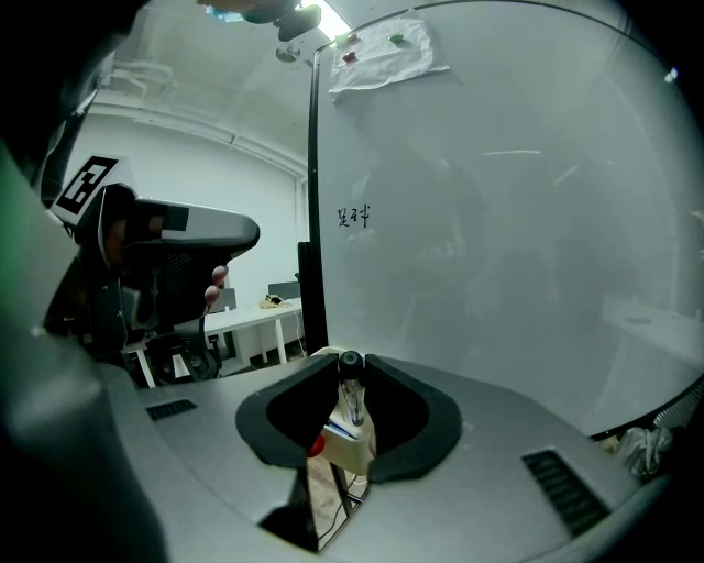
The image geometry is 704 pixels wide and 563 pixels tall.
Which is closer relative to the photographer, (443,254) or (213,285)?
(213,285)

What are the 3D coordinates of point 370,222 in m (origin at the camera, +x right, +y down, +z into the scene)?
(0.023, -0.068, 0.198)

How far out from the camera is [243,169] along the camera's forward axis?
1790 millimetres

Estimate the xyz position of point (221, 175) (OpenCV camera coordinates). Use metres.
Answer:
(-1.629, -1.296, 1.581)

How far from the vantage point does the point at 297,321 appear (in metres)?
2.277

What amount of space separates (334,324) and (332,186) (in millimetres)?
201

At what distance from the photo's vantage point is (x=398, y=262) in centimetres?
18.5

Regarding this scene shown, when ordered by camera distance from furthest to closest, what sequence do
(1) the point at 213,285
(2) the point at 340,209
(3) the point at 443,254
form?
(2) the point at 340,209, (3) the point at 443,254, (1) the point at 213,285

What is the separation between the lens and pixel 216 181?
1.543 m

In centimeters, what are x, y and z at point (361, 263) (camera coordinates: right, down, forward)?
(1.3, -1.9, 20.9)

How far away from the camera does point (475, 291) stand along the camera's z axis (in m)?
0.145

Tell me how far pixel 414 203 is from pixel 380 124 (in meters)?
0.128

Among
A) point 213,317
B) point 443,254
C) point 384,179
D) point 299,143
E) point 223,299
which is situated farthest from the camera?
point 299,143

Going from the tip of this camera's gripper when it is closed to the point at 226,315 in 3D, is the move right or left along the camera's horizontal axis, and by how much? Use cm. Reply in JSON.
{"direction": "left", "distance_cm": 125.8}

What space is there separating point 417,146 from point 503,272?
0.167m

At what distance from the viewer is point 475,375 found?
145 millimetres

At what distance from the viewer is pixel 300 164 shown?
222.0cm

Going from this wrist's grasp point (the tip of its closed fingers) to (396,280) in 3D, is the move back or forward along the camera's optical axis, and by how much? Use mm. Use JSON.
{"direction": "forward", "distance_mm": 81}

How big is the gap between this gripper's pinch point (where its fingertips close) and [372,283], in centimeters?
11.3

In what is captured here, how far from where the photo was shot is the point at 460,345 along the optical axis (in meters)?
0.155

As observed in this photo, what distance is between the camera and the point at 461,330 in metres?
0.154

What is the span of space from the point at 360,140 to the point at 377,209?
4.34 inches

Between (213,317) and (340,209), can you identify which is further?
(213,317)

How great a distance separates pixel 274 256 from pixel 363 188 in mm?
2336

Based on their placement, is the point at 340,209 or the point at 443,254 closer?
the point at 443,254

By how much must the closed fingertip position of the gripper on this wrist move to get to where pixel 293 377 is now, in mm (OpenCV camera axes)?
(-21, -4, -35)

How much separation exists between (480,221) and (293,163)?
281.9cm
